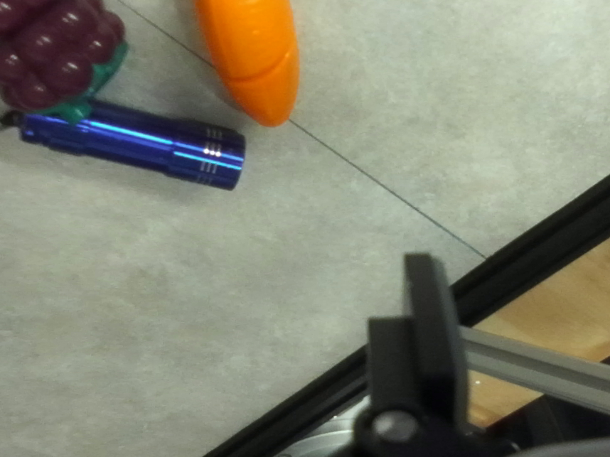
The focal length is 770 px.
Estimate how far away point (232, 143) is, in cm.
32.5
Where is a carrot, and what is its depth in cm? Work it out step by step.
Position in the image: (244, 11)
Opposite edges: (202, 33), (291, 9)
Size in pixels = sqrt((291 - 202)**2 + (33 - 9)**2) = 92 px
Physical size ~ 3.3 cm
Depth = focal length * physical size / size in pixels = 770 * 3.3 / 92 = 27.6 cm
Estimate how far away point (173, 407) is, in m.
0.48
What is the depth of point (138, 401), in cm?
47.4
